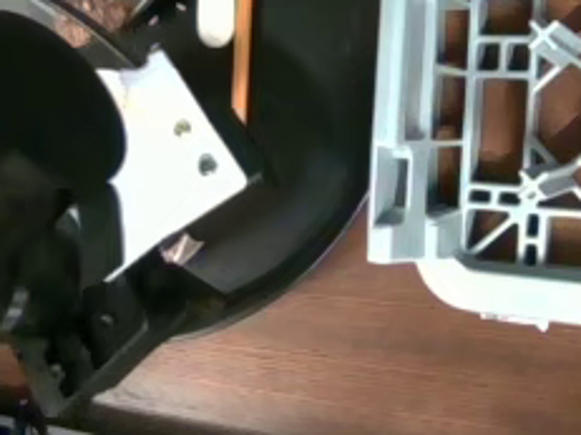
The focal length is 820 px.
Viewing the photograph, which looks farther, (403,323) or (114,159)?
(403,323)

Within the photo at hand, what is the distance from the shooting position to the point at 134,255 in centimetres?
30.6

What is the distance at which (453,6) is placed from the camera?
1.168 ft

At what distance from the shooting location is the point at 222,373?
46.6 cm

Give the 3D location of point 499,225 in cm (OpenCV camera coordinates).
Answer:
(9.5, 0.3, 36.8)

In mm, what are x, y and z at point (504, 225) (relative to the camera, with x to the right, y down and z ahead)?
(97, 3, 364)

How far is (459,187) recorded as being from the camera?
1.226 ft

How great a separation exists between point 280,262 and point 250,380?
0.232ft

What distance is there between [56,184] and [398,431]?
26.2cm

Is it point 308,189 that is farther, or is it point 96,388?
point 308,189

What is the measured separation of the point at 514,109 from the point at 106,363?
20.7 centimetres

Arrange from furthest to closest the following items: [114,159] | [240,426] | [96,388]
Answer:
[240,426]
[96,388]
[114,159]

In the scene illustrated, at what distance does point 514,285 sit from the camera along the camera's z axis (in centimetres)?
35.3

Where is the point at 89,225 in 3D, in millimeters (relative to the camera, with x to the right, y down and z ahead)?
(-73, 2, 306)

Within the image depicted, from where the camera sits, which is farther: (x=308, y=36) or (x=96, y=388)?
(x=308, y=36)

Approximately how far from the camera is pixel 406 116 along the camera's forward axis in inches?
12.42

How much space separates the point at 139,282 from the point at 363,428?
0.170 m

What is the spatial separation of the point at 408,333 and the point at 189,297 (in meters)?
0.126

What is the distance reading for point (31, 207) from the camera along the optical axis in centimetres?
21.7

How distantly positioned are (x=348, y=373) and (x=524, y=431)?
93 millimetres

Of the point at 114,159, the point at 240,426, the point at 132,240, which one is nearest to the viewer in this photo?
the point at 114,159

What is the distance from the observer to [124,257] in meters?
0.306

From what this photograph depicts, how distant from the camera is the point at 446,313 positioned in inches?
15.85
